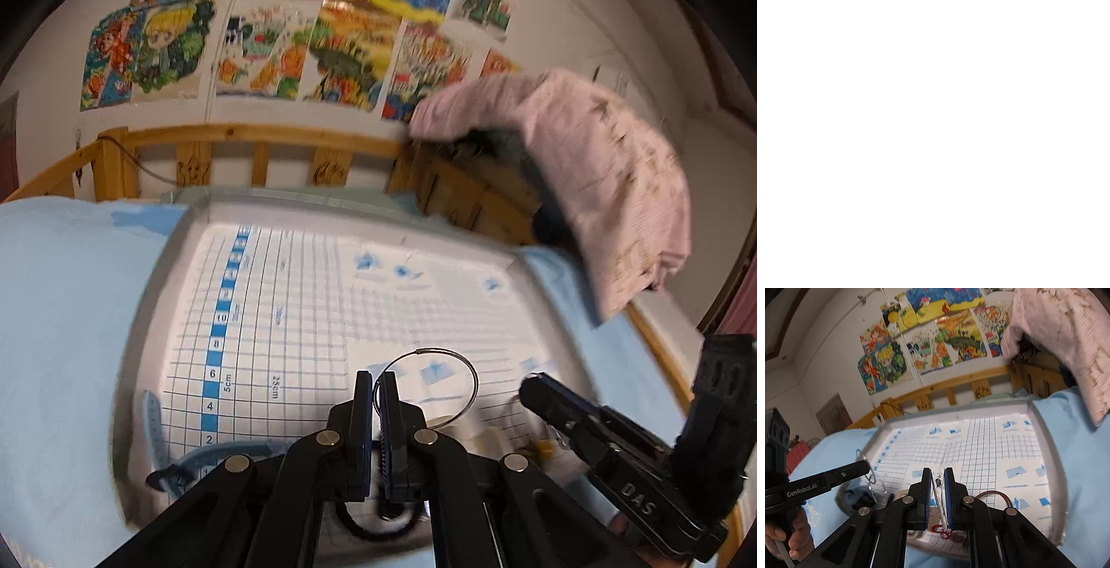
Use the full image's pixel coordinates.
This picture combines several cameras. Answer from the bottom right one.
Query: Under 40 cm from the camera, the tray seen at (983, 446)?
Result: Yep.
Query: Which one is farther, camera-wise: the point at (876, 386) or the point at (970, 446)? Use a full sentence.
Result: Between the point at (876, 386) and the point at (970, 446), the object deeper in the scene is the point at (876, 386).
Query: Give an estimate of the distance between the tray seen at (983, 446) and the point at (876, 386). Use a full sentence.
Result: The 3D distance between the tray seen at (983, 446) and the point at (876, 386) comes to 119.4 cm.
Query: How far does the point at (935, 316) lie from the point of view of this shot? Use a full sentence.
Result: From the lens, the point at (935, 316) is about 76.3 cm away.
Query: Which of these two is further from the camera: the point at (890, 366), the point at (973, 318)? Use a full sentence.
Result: Of the point at (890, 366) and the point at (973, 318), the one farther from the camera is the point at (890, 366).
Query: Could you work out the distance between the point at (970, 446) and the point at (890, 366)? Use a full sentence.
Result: The distance from the point at (970, 446) to the point at (890, 366) is 105.4 cm.
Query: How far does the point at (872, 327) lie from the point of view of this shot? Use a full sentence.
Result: The point at (872, 327) appears at a camera distance of 87.9 cm.
